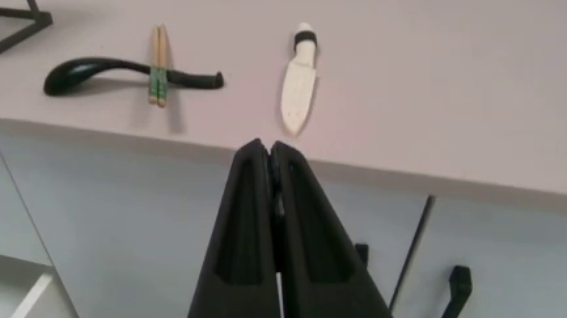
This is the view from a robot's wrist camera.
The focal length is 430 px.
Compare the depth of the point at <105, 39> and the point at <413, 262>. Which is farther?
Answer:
Depth comparison of the point at <105, 39> and the point at <413, 262>: the farther is the point at <105, 39>.
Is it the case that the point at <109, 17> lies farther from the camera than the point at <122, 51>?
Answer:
yes
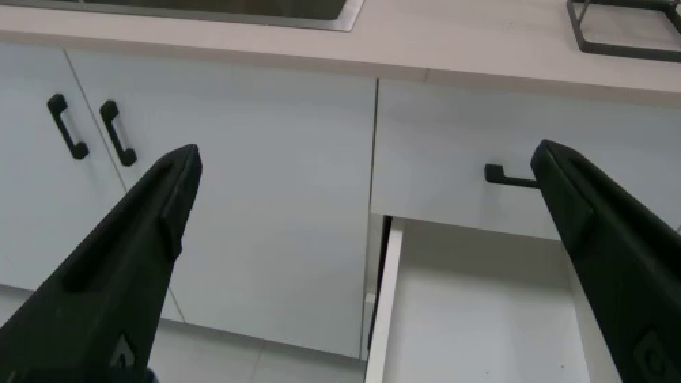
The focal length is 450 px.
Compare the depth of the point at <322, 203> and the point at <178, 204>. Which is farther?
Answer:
Depth comparison of the point at <322, 203> and the point at <178, 204>: the farther is the point at <322, 203>.
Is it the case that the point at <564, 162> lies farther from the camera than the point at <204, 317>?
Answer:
no
